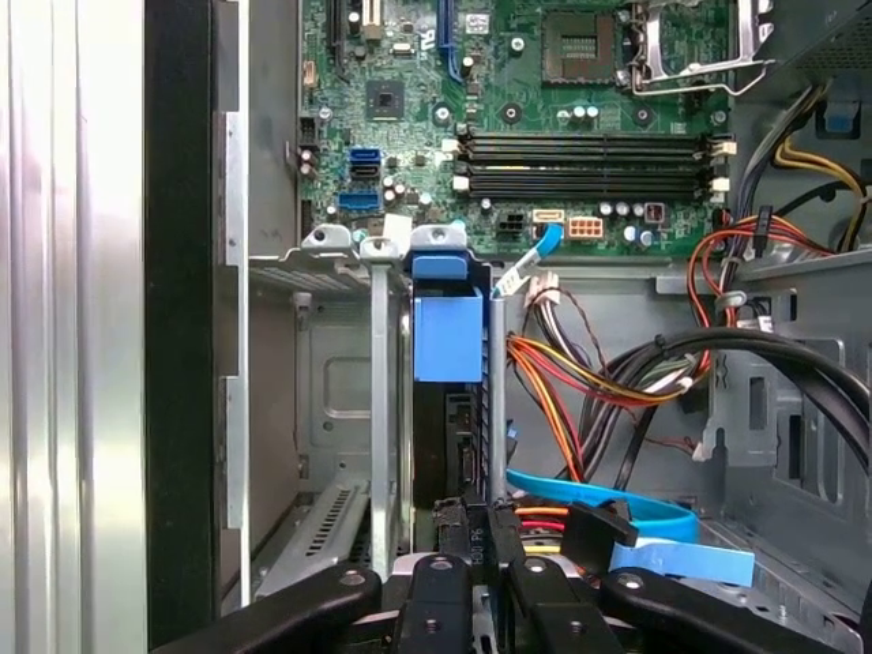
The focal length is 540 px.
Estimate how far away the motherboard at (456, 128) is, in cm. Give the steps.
Real span: about 24.2 cm
Endpoints: (300, 128), (728, 128)
Span in the image = 728 - 300 = 428 px
Depth = focal length * real span / span in the image = 540 * 24.2 / 428 = 30.5 cm
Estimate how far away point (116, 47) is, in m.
0.319
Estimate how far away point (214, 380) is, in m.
0.150
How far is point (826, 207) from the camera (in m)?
0.315
